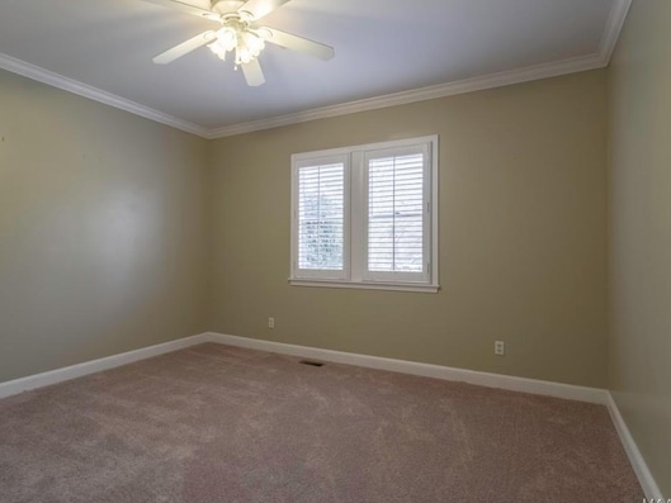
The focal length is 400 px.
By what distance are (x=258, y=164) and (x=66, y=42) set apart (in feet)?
7.40

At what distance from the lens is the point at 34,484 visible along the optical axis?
196 cm

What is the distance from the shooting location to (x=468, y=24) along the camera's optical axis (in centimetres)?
274

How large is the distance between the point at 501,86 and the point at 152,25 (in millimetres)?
2826

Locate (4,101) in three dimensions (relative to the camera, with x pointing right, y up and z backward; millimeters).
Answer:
(-2661, 1202, -3108)

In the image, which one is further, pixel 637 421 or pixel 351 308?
pixel 351 308

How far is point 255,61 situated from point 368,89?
1491mm

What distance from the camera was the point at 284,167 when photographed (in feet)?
15.2

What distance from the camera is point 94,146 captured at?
379cm

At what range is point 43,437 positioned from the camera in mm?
2445

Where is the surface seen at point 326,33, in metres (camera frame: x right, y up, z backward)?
(-0.07, 1.54, -2.83)

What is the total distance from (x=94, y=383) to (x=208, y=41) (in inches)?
118

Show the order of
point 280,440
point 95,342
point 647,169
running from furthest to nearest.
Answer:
point 95,342 → point 280,440 → point 647,169

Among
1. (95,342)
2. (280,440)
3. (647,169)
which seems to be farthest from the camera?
(95,342)

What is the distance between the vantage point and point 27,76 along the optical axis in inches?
128

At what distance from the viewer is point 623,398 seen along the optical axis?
2.60 meters

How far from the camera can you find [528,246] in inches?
136

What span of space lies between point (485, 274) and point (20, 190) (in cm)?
401

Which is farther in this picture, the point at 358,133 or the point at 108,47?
the point at 358,133

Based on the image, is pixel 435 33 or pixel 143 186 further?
pixel 143 186

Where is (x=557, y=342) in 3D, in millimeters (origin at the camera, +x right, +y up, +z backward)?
(1794, -740, -3345)

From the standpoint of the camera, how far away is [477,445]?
97.9 inches

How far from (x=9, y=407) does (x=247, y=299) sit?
2451mm
